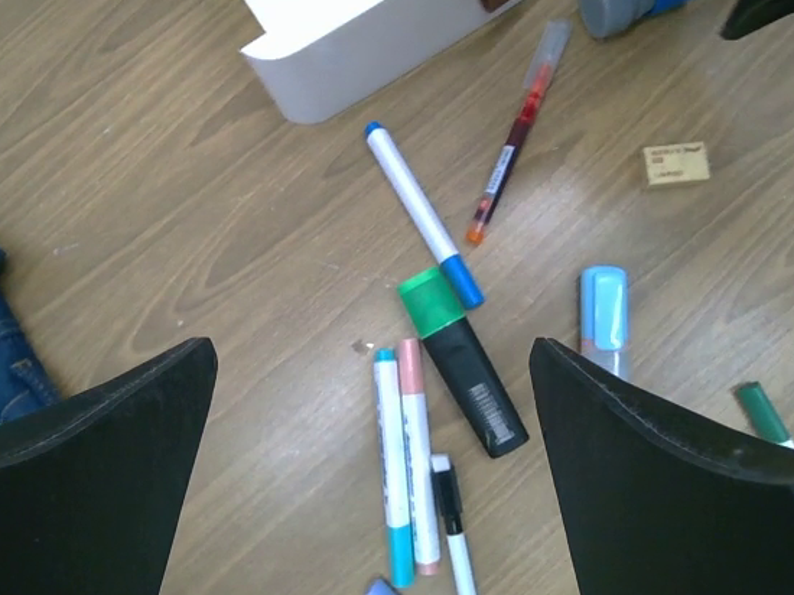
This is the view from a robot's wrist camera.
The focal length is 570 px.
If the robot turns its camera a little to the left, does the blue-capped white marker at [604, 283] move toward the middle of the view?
no
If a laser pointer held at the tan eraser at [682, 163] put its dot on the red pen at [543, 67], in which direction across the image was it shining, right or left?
left
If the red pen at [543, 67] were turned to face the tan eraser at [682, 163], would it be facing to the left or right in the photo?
right
